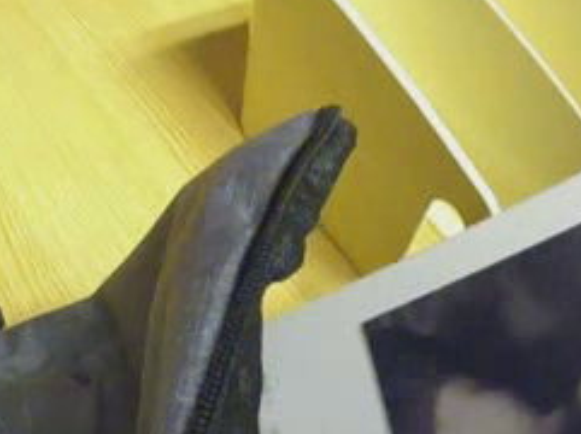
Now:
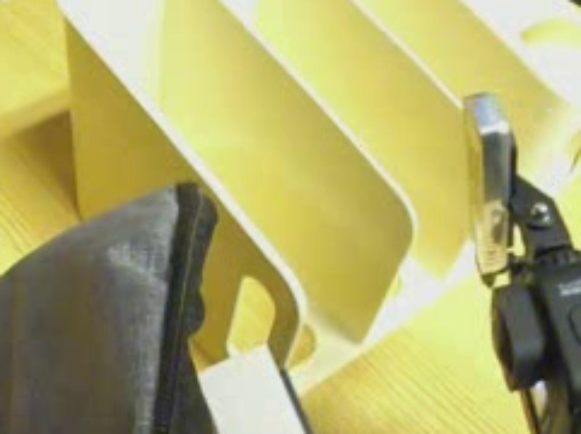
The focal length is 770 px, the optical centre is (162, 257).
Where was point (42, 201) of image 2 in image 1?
[202, 110]
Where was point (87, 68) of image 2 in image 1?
out of view
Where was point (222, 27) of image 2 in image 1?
out of view
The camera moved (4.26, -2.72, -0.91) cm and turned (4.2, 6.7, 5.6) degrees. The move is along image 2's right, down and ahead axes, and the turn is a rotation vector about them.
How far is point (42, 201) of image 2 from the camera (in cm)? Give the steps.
In image 1: (202, 110)
Lens distortion: too large to triangulate
Depth: about 53.2 cm
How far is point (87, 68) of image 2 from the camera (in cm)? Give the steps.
In image 1: out of view, so can't triangulate
Depth: about 40.0 cm
